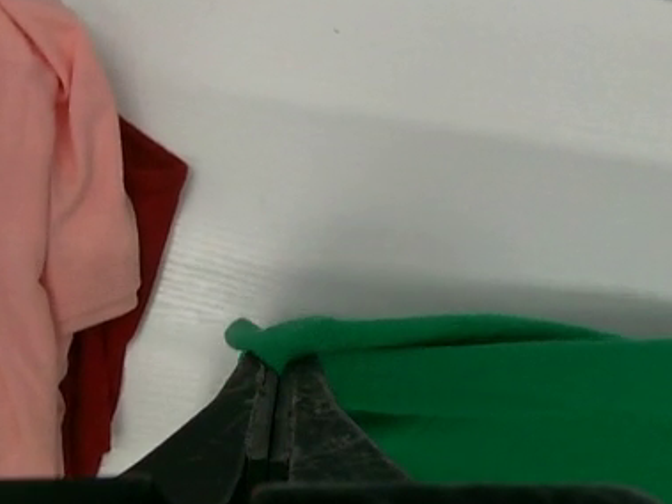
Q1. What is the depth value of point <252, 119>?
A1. about 345 mm

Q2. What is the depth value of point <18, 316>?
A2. about 288 mm

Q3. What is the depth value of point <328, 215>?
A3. about 344 mm

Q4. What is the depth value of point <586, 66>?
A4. about 356 mm

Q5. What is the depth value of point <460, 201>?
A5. about 348 mm

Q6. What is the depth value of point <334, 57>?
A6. about 349 mm

